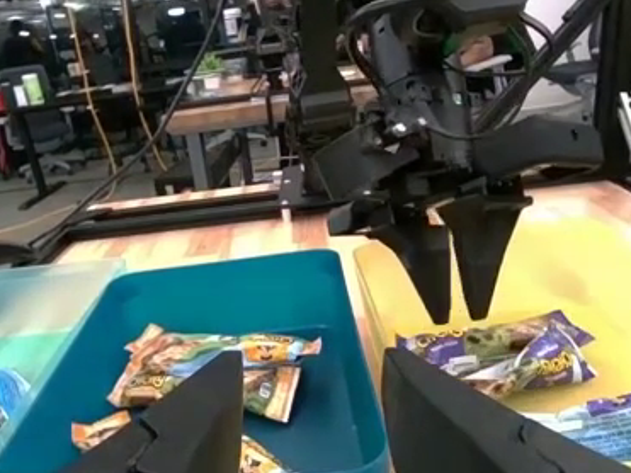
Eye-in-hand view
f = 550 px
Q: Tell me which way, left or right, the TCP should go for the bars seen at (500, 347).
A: right
Q: I need the approach-axis distance from the fingertips to the bars seen at (500, 347). No need to be exact.
A: 0.22 m
